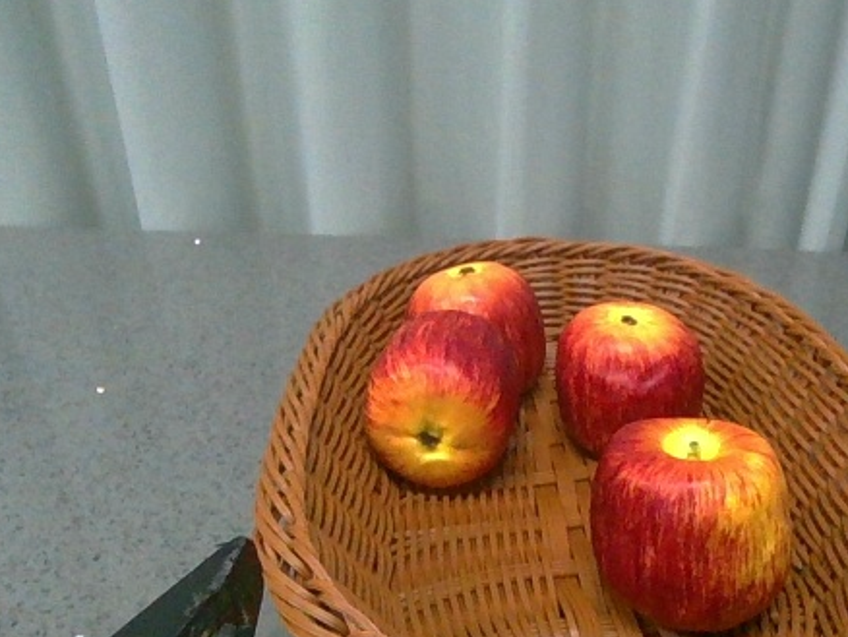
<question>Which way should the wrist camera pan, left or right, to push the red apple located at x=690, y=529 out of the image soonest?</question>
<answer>left</answer>
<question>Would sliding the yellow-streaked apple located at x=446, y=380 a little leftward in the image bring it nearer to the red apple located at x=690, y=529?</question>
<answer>no</answer>
